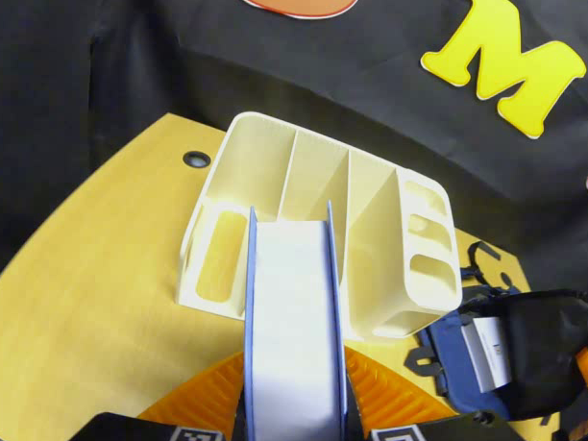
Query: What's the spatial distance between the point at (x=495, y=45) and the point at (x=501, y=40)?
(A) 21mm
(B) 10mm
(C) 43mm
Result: (A) 21mm
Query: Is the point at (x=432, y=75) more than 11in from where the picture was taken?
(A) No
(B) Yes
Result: (B) Yes
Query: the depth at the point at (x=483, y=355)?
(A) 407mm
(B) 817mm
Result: (A) 407mm
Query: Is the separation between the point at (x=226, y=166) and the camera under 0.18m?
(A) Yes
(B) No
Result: (B) No
